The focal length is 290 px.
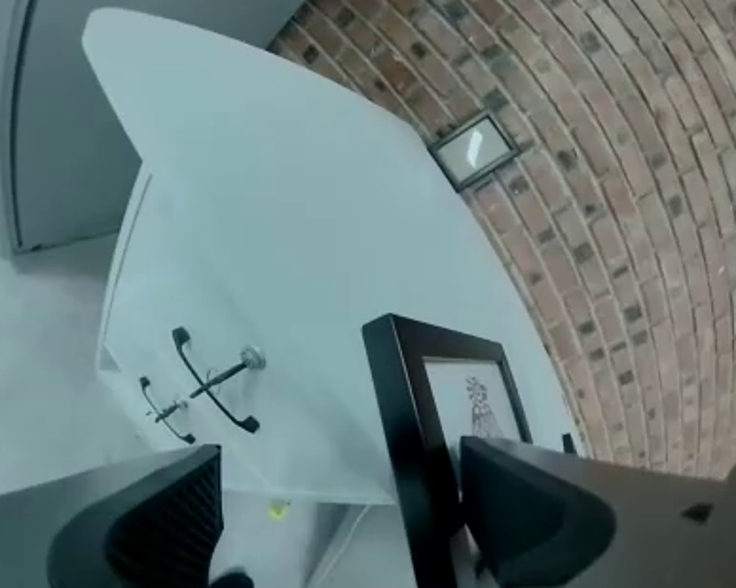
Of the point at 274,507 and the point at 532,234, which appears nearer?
the point at 532,234

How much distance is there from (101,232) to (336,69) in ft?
2.53

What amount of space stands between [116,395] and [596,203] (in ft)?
3.68

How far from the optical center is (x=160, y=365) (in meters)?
0.25

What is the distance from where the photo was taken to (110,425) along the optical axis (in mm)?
466

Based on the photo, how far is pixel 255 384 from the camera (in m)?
0.19

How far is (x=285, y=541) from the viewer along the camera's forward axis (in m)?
0.64

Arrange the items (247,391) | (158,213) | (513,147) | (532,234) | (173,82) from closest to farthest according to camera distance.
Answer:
1. (173,82)
2. (158,213)
3. (247,391)
4. (513,147)
5. (532,234)

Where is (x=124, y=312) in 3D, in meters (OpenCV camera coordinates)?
(-0.261, 0.018, 0.245)

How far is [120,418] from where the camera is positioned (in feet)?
1.61

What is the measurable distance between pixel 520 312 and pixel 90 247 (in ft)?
3.59

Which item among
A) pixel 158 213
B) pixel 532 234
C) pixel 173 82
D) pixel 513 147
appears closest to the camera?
pixel 173 82

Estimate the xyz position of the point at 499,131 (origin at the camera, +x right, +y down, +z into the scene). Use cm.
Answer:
(26.1, -31.6, 50.1)

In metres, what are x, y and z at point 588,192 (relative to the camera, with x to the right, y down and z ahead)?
(0.451, -0.207, 0.498)

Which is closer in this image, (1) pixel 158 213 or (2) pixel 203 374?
(1) pixel 158 213

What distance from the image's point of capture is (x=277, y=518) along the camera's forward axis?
0.67 meters

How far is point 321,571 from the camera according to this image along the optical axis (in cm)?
61.1

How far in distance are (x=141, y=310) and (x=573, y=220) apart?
73.3cm

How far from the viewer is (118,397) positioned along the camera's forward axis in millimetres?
489

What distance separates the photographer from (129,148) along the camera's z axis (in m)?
0.47

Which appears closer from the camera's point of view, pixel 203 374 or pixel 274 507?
pixel 203 374

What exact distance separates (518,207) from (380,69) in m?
0.41

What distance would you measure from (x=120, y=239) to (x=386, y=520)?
91.2 cm
